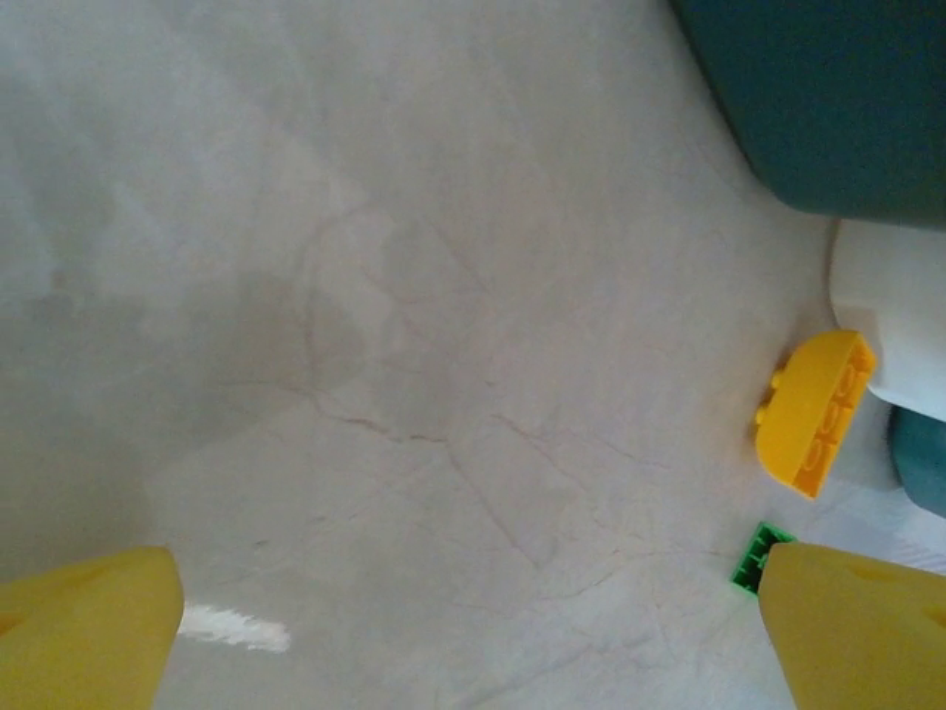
> Moving sideways at a steady speed, the yellow-orange lego located at 819,388 would exit the picture quickest by heading which way, right or left?
right
> Someone facing the camera is told to glance toward the dark teal plastic tub located at 829,88. With 12 o'clock straight ahead, should they glance nearer 3 o'clock or 9 o'clock?
9 o'clock
> Is the green lego located at 747,576 closest to the right or left edge of the photo?
right
